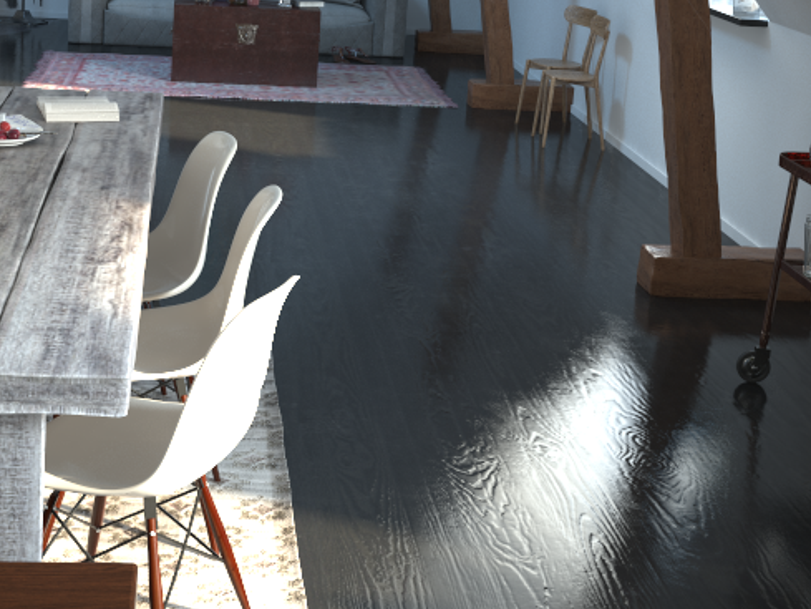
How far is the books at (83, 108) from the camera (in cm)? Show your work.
Edges: (39, 109), (118, 108)
Real span ≈ 22.5 cm
Span in the image = √((118 - 39)² + (109 - 108)²) = 79 px
Focal length ≈ 1470 px
Distance from the camera = focal length × real span / span in the image = 1470 × 22.5 / 79 = 418.7 cm
